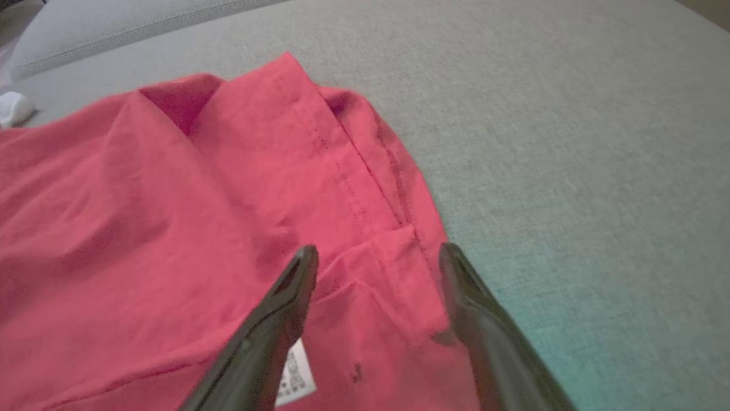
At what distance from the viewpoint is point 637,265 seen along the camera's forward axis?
12.5 centimetres

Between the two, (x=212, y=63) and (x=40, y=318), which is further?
(x=212, y=63)

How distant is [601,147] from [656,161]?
28mm

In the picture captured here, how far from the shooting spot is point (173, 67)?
250 millimetres

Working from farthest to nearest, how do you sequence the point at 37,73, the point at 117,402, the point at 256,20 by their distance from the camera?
the point at 37,73
the point at 256,20
the point at 117,402

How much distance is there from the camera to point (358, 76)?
0.211 metres

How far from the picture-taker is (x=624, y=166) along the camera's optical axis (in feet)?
0.496

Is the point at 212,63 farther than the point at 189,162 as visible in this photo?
Yes

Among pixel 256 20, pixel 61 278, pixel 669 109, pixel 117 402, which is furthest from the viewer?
pixel 256 20

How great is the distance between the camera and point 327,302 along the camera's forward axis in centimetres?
11.6

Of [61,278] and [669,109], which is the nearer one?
[61,278]

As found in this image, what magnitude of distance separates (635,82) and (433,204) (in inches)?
6.44

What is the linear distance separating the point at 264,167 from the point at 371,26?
6.42 inches

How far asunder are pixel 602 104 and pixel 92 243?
28.2cm

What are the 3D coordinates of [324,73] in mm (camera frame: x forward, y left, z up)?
(217, 28, 90)

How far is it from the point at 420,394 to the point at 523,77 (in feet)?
0.635

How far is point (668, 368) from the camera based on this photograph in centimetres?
10.5

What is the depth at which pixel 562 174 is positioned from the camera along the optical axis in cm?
15.2

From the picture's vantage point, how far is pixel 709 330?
0.109m

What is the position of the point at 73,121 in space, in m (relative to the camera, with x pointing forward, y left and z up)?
(0.184, 0.175, 0.050)

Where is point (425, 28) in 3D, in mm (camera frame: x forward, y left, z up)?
(243, -46, 137)

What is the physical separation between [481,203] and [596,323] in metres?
0.068

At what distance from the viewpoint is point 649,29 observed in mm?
225
